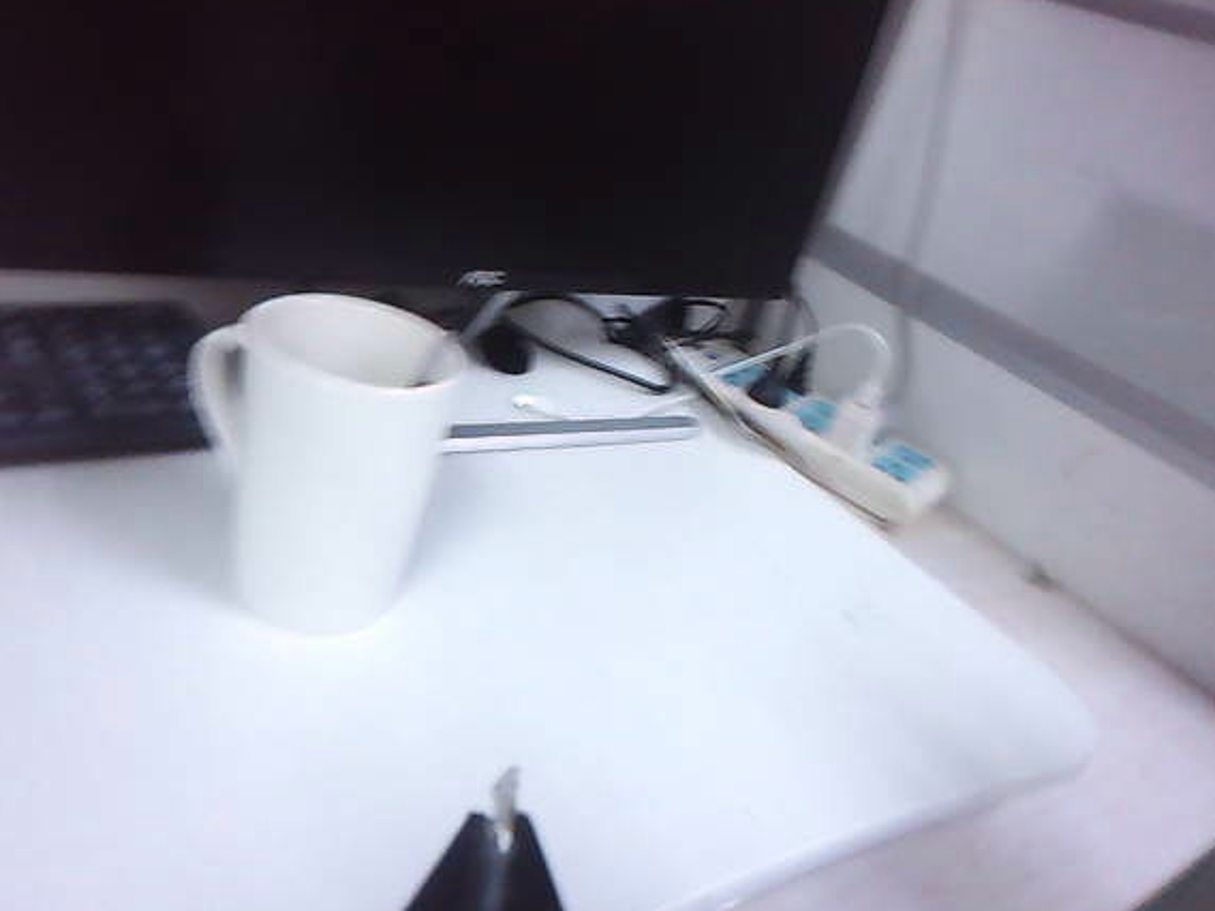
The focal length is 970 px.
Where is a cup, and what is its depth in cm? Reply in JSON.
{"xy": [326, 480], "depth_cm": 36.5}
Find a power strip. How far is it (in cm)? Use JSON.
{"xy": [856, 467], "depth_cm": 79.2}
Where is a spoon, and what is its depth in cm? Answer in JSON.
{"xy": [443, 343], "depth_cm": 40.3}
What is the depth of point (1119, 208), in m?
0.732
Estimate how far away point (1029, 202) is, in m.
0.784
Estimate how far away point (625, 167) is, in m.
0.585
